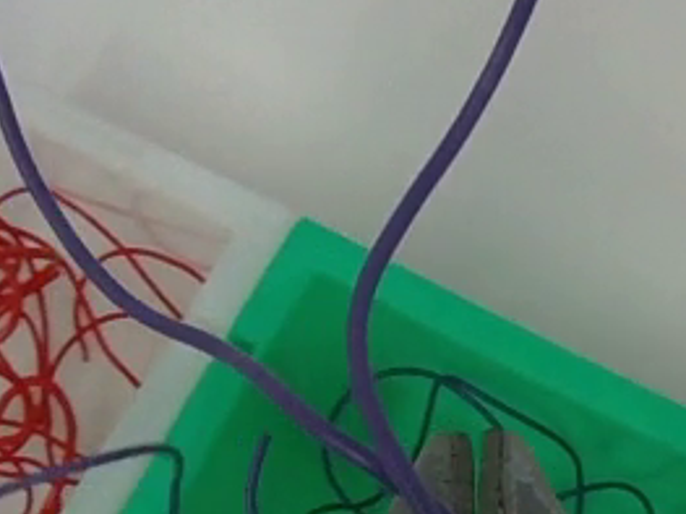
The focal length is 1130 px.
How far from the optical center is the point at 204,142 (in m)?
0.361

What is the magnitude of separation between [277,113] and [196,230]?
96 millimetres

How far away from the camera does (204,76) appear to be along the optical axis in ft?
1.212

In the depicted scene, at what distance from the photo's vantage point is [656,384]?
0.318m

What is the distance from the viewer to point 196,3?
1.243 feet

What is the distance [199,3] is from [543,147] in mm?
122

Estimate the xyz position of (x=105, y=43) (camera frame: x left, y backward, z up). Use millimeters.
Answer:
(74, -377, 68)

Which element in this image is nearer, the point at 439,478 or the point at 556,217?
the point at 439,478

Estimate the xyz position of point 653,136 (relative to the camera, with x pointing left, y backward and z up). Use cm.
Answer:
(-9.7, -34.4, 3.7)

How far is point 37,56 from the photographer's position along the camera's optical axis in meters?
0.379

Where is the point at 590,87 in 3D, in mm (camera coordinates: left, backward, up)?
(-79, -353, 53)

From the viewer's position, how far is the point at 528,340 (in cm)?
24.7

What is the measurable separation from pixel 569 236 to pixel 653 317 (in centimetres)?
3.5

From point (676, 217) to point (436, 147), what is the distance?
0.076 metres

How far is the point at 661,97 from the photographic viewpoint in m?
0.349

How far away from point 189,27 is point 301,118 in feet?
0.163

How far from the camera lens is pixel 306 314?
0.260 meters

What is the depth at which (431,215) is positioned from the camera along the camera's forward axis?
1.128 ft

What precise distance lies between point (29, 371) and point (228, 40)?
0.123 meters
